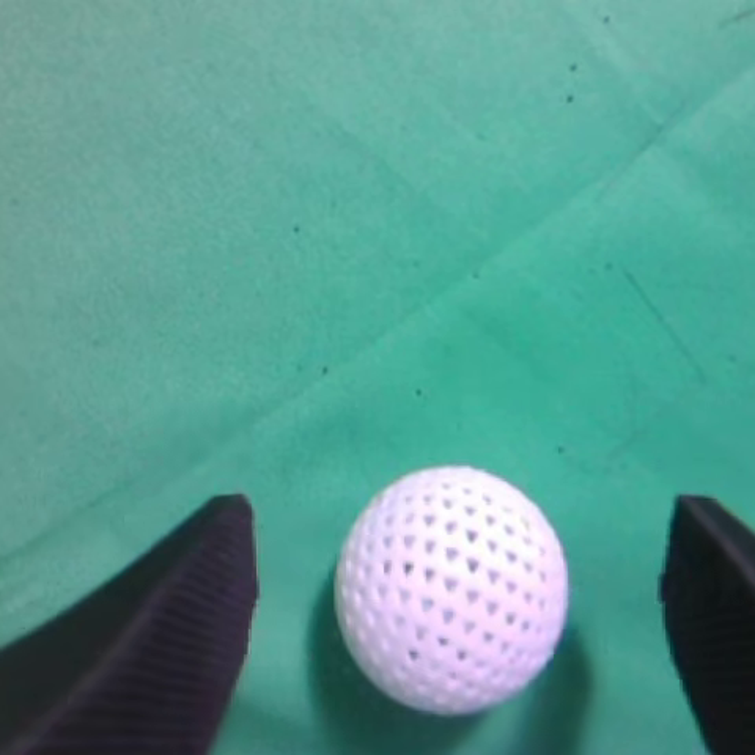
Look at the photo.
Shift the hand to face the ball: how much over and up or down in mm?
3 millimetres left and 4 millimetres down
